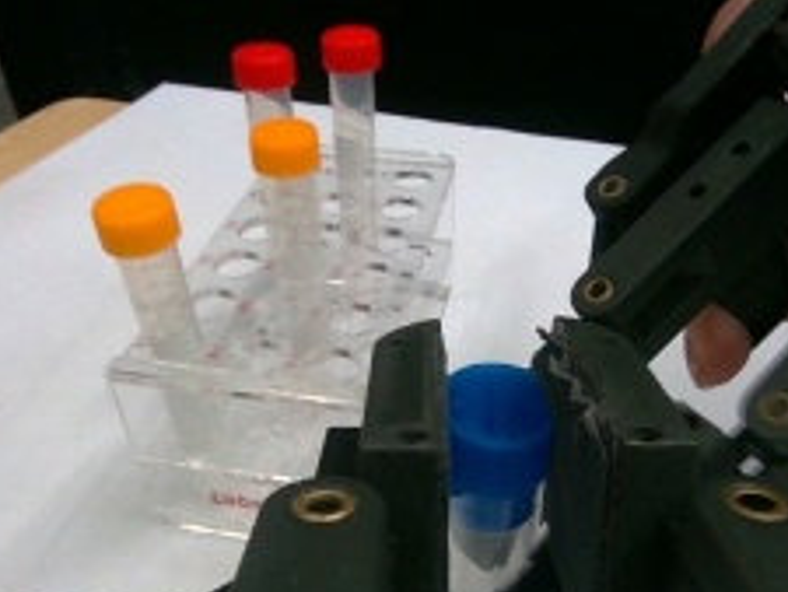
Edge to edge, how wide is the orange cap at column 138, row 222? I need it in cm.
Probably around 2.1 cm.

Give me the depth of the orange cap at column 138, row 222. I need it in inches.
Roughly 7.6 in from the viewpoint.

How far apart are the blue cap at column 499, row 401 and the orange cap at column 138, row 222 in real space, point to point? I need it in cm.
13.3 cm

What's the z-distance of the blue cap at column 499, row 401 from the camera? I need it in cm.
9.9 cm or so.

